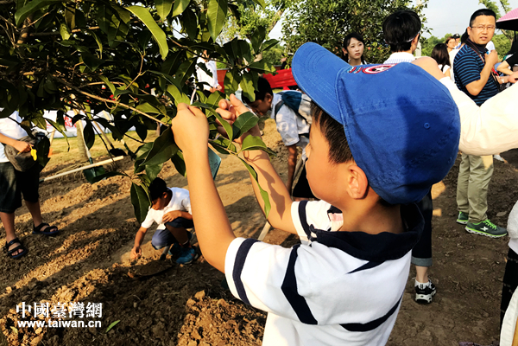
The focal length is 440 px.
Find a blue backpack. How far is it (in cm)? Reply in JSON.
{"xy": [295, 104], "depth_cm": 275.0}
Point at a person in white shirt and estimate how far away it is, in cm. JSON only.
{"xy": [426, 205], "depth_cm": 223.0}
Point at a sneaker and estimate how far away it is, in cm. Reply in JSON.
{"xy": [486, 229], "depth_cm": 314.7}
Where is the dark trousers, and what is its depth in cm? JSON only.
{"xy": [426, 234], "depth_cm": 230.6}
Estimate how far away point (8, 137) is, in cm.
303.1
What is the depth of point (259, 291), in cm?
119.3
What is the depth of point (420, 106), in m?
1.117
